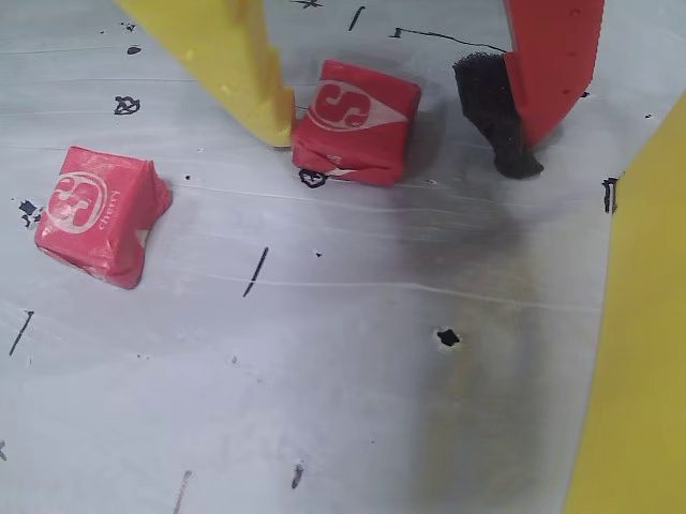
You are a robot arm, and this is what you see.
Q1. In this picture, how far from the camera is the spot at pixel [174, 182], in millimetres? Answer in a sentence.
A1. The spot at pixel [174, 182] sits 145 millimetres from the camera.

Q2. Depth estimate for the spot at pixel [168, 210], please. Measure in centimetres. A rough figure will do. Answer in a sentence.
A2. The camera sees the spot at pixel [168, 210] at a depth of 14 centimetres.

